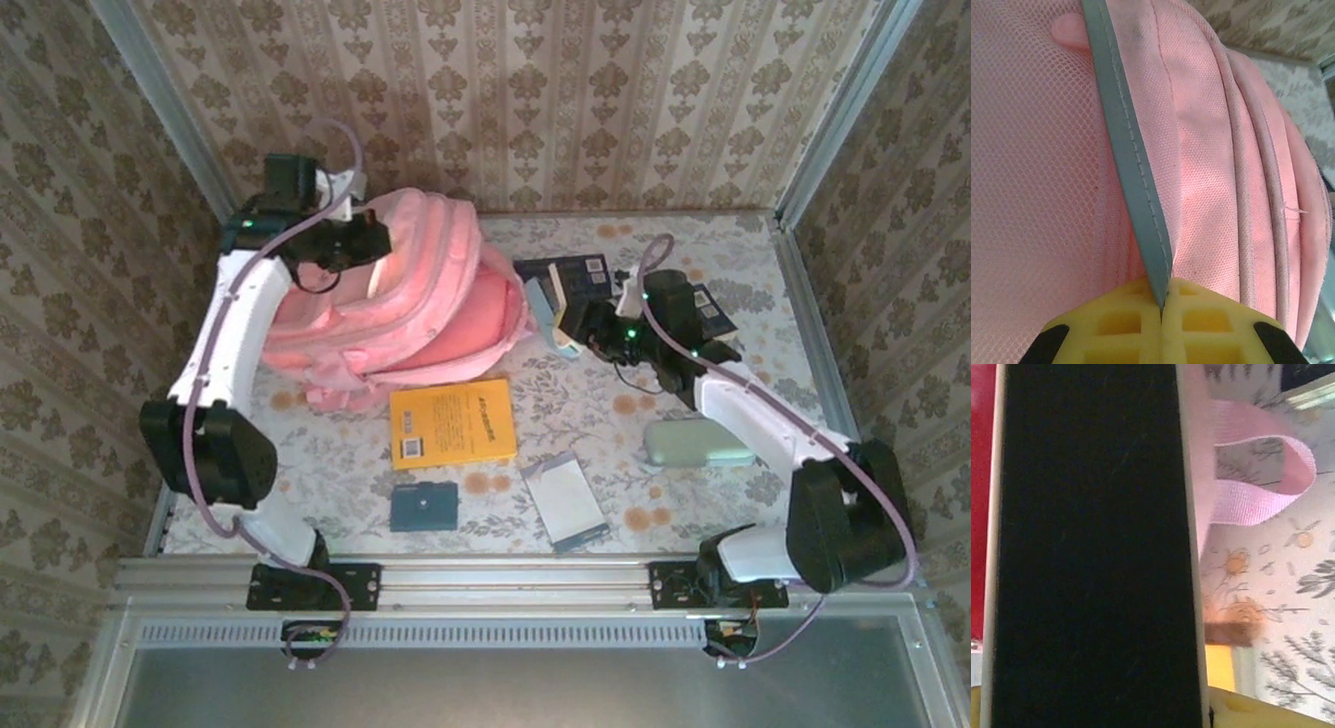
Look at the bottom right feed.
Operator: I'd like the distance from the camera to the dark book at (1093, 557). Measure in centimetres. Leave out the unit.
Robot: 7.7
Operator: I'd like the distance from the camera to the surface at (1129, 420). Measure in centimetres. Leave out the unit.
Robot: 8.5
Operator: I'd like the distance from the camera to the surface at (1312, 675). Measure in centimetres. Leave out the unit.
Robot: 25.1
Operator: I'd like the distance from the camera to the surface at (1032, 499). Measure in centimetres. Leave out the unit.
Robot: 7.7
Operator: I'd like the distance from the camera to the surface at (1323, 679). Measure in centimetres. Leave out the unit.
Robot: 24.7
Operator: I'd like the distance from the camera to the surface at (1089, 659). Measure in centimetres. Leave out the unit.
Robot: 7.3
